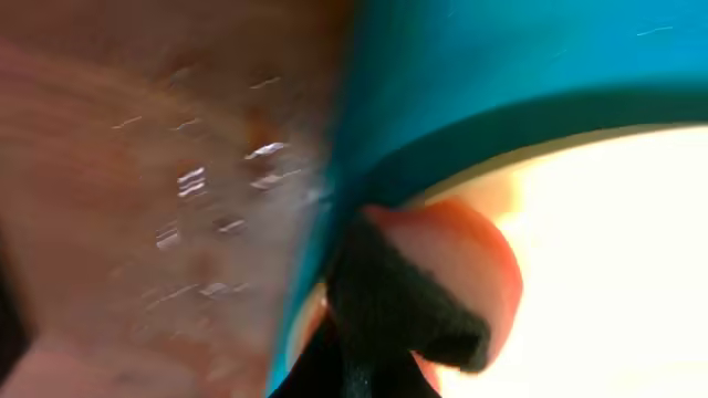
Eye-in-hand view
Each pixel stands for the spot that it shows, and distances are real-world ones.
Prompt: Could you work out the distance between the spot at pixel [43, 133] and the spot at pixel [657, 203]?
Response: It comes to 0.169 metres.

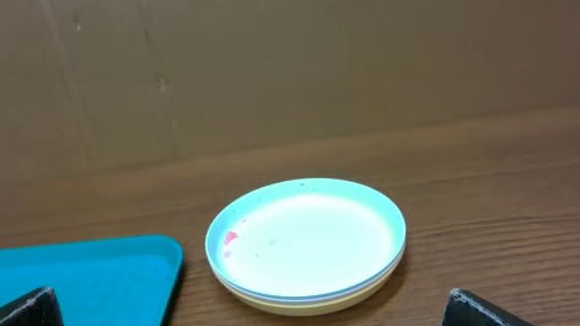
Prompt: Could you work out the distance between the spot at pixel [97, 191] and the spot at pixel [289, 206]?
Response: It comes to 0.316 metres.

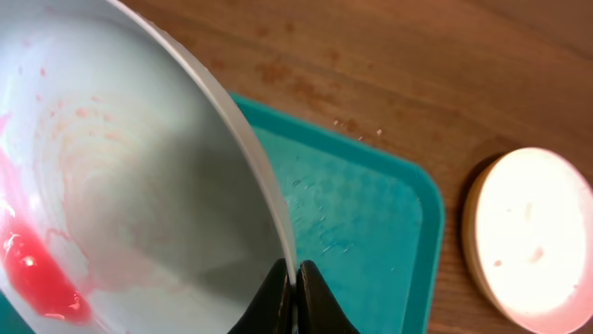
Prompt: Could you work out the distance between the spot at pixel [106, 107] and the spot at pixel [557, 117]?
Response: It comes to 0.470 metres.

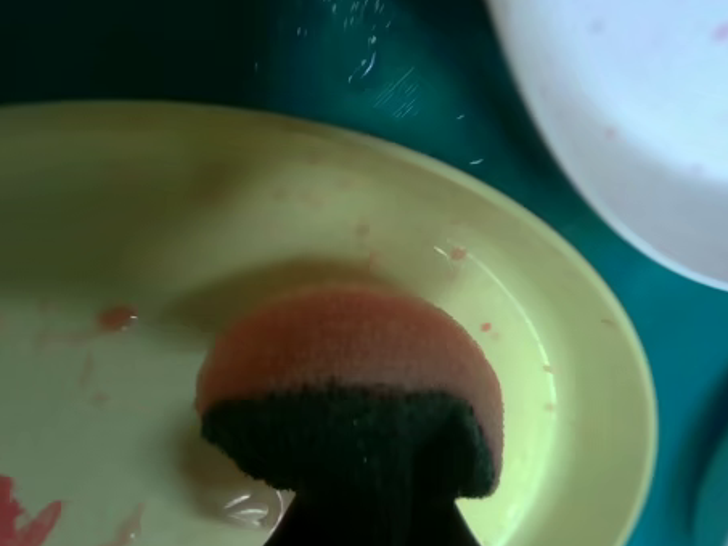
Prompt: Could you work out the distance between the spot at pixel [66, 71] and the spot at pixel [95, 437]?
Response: It comes to 0.065 metres.

